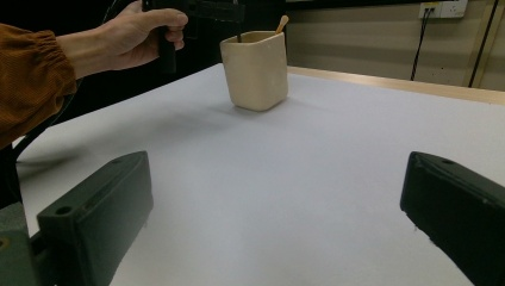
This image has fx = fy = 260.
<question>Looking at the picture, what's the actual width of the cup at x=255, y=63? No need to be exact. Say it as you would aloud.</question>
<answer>ten centimetres</answer>
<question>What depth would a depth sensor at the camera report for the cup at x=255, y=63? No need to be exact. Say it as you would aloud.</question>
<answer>thirty-eight centimetres</answer>
